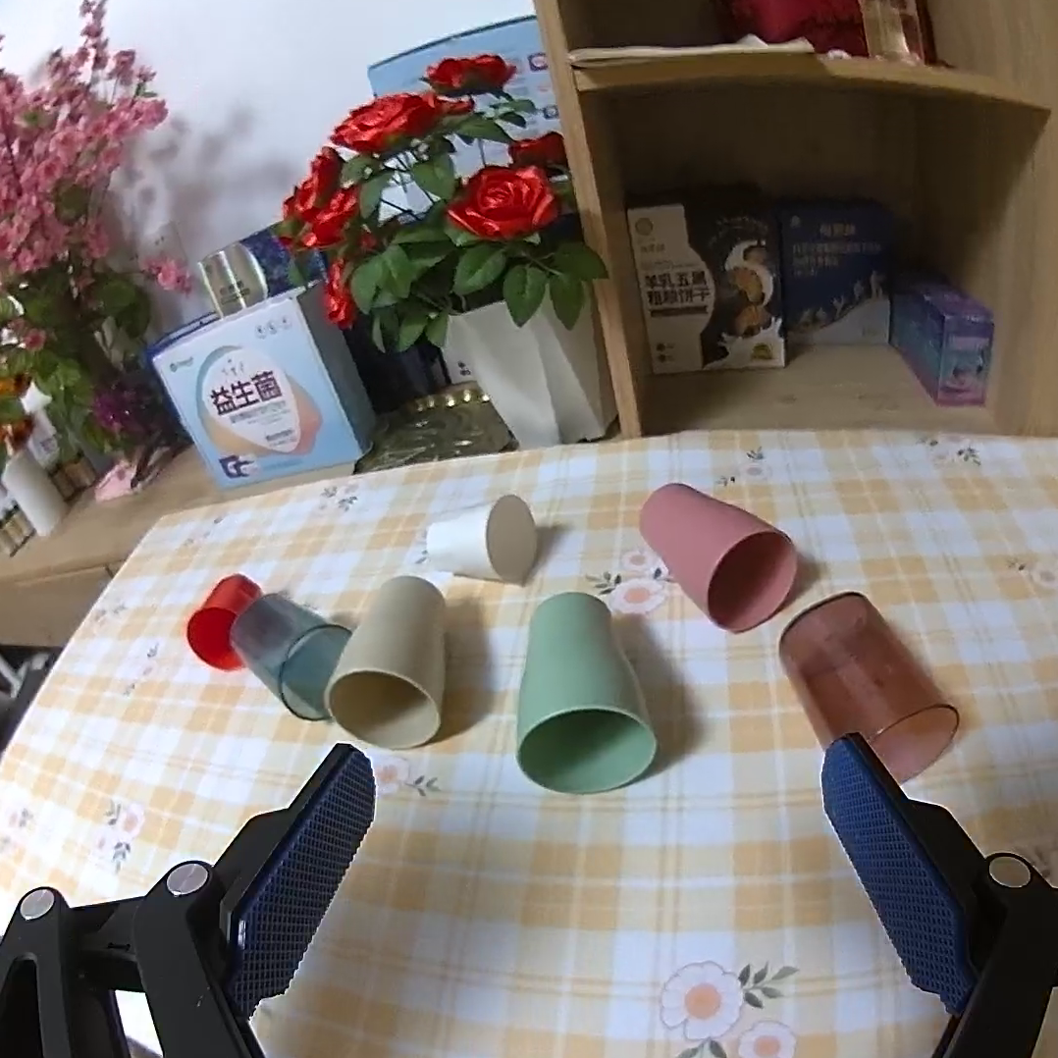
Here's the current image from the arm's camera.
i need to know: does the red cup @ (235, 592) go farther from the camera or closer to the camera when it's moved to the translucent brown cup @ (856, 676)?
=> closer
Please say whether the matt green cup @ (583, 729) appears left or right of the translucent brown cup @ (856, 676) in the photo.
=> left
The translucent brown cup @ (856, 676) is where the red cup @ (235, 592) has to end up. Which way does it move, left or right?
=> right
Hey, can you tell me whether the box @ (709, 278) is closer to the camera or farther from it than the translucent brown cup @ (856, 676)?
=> farther
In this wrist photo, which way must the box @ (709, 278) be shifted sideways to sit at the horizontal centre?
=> left
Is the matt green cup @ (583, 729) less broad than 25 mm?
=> No.
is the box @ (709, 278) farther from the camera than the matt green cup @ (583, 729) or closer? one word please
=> farther
